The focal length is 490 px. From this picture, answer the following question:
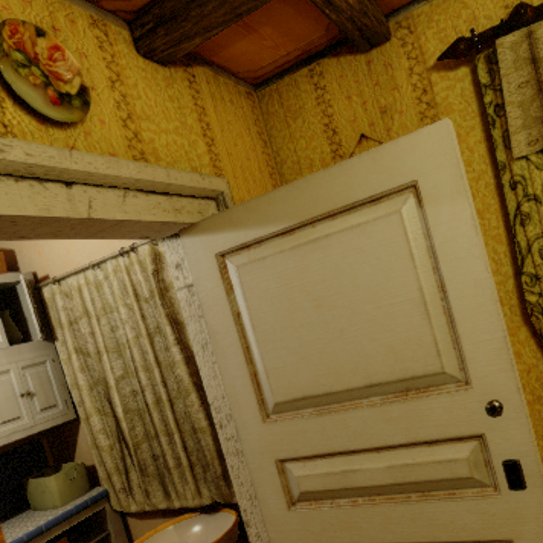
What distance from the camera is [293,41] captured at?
2.47 meters

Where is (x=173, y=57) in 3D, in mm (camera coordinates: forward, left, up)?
(2143, 377, 849)

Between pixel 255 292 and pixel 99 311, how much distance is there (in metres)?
1.86

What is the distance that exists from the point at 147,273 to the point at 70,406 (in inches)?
53.1

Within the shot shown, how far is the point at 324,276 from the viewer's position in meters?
1.73

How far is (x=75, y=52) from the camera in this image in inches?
71.0

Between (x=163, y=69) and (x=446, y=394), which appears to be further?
(x=163, y=69)

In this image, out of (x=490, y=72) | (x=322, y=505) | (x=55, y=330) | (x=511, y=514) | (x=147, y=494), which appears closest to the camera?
(x=511, y=514)

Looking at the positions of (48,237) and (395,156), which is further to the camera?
(48,237)

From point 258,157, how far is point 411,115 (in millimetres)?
799

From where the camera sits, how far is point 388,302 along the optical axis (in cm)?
161

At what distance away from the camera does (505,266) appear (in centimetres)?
218

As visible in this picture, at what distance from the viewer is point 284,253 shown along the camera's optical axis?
180 centimetres

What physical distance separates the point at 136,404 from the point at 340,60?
246cm

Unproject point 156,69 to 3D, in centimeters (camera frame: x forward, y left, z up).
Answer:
(214, 44, 80)

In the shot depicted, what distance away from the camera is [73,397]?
3644mm

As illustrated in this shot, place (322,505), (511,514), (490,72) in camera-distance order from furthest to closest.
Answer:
(490,72), (322,505), (511,514)

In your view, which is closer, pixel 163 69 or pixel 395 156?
pixel 395 156

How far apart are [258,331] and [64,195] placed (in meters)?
0.78

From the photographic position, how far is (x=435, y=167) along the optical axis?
151cm

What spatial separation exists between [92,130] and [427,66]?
5.00 feet

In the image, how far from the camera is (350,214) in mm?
1683

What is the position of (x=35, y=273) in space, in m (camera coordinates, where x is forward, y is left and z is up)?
(3.90, 1.71, -0.04)
